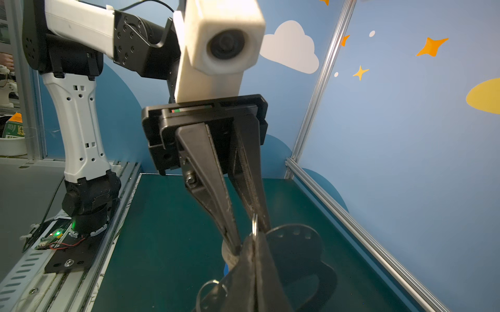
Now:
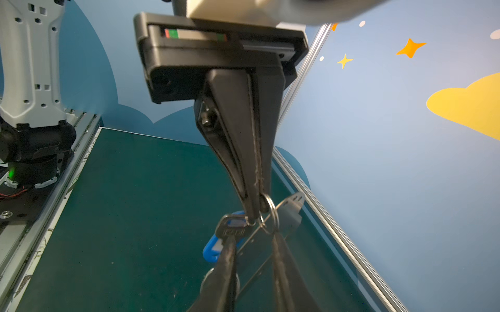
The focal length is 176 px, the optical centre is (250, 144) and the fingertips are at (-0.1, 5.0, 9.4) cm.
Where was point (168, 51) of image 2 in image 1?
[174, 118]
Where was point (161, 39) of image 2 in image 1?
[168, 114]
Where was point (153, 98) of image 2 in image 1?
[157, 166]
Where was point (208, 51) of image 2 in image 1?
[200, 114]
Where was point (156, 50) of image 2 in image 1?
[166, 119]
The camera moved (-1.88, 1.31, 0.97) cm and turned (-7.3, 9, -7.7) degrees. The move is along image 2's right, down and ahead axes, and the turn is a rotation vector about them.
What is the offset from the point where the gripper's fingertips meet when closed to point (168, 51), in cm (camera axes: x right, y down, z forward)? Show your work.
In image 1: (174, 118)
Lens distortion: small, but non-square pixels can throw off triangulation
Depth by eye ≈ 8.2 cm
Right of the camera ≈ -3.8 cm
Down from the camera ≈ -4.1 cm
Offset = (right, down, depth) - fingertips = (-3.8, -4.1, 8.2) - (-0.1, 5.0, 9.4) = (-3.7, -9.1, -1.2) cm
Between the fingers? no
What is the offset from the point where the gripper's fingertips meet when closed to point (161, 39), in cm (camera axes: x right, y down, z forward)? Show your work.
In image 1: (168, 114)
Lens distortion: small, but non-square pixels can throw off triangulation
Depth by eye ≈ 8.1 cm
Right of the camera ≈ -4.1 cm
Down from the camera ≈ -4.5 cm
Offset = (right, down, depth) - fingertips = (-4.1, -4.5, 8.1) - (-0.1, 5.0, 9.4) = (-4.0, -9.5, -1.3) cm
Between the fingers? no
